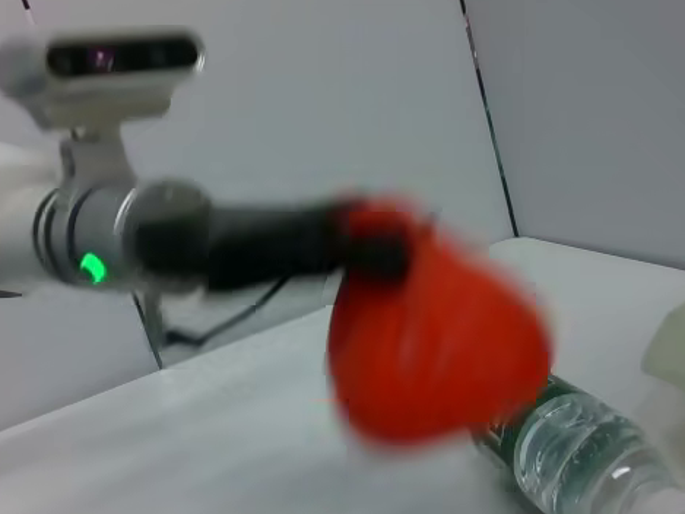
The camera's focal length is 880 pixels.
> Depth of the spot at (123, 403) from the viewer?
About 0.780 m
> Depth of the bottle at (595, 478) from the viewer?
About 0.383 m
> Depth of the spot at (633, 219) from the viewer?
About 0.760 m
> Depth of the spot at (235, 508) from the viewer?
About 0.538 m
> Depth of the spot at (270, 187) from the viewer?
About 0.862 m
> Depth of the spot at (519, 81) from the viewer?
About 0.847 m
